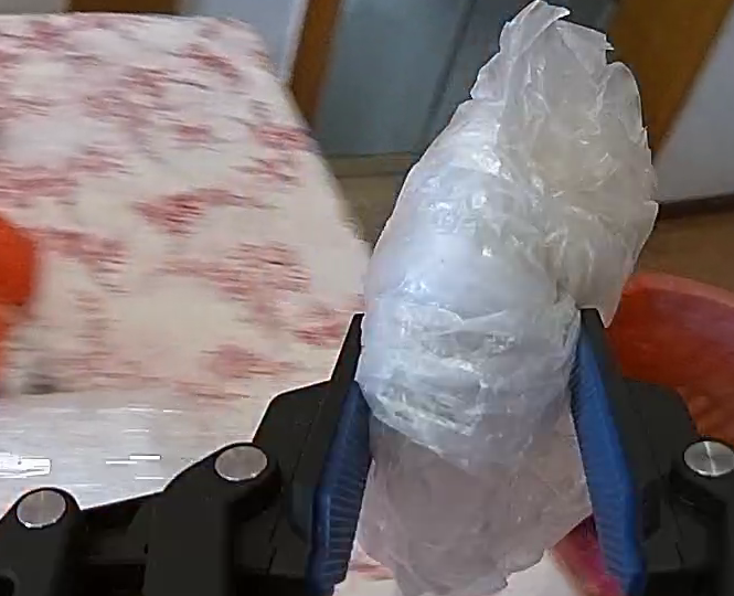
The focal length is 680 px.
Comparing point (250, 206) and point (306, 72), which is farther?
point (306, 72)

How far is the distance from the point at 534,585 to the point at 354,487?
0.596 feet

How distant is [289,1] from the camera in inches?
37.60

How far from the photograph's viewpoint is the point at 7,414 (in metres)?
0.20

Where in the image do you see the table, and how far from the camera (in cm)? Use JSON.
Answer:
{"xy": [173, 128], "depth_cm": 39.3}

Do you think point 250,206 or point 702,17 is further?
point 702,17

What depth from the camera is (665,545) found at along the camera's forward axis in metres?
0.07

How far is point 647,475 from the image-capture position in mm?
76

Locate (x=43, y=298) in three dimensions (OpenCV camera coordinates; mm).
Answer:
(-145, 6, 282)

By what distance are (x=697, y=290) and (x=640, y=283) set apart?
0.05 m

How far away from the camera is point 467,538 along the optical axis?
0.12 meters

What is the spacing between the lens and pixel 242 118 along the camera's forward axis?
0.42m

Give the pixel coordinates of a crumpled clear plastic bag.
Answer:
(510, 296)

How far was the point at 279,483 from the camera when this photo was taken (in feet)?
0.28

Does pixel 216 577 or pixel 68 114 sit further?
pixel 68 114

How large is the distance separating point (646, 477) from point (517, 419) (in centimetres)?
3.4

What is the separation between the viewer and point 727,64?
1.51 m

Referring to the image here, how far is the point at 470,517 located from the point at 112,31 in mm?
455

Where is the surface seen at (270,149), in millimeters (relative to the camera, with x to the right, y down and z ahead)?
(-59, -88, 405)
